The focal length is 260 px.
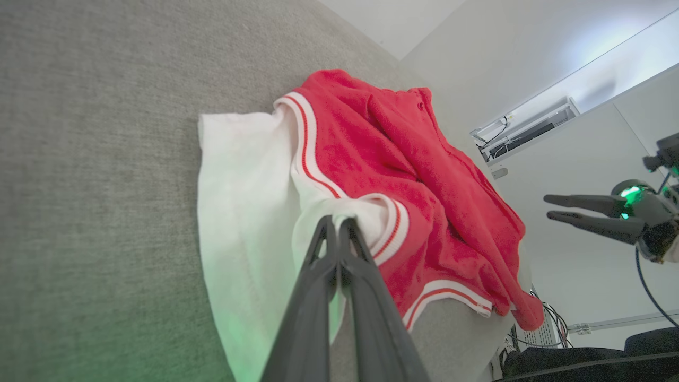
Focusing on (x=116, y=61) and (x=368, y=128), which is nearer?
(x=116, y=61)

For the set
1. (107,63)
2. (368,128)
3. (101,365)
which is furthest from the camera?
(368,128)

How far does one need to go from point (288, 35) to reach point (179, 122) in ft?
0.436

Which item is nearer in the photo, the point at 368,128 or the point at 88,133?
the point at 88,133

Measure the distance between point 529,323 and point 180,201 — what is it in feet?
1.163

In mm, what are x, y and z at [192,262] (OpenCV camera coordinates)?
(-60, 33, 108)

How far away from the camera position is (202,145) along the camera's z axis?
122mm

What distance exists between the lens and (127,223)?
0.097m

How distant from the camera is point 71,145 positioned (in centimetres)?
9.4

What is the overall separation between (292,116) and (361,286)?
0.111m

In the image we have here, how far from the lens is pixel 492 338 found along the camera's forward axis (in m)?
0.257

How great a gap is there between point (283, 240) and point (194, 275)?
0.130 ft

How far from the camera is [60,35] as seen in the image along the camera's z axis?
10.6 centimetres

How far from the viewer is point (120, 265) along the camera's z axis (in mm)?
92

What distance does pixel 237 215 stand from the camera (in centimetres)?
11.9

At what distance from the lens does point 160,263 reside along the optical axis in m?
0.101

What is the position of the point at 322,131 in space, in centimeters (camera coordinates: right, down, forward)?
(-1.0, -3.2, 16.4)

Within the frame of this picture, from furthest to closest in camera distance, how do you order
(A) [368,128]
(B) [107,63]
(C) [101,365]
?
(A) [368,128] > (B) [107,63] > (C) [101,365]

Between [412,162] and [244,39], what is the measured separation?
154mm

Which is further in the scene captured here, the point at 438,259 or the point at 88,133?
the point at 438,259

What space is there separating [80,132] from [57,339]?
2.88 inches

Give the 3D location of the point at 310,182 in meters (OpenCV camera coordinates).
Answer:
(-0.015, 0.000, 0.141)

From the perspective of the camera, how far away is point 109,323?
8.6 centimetres
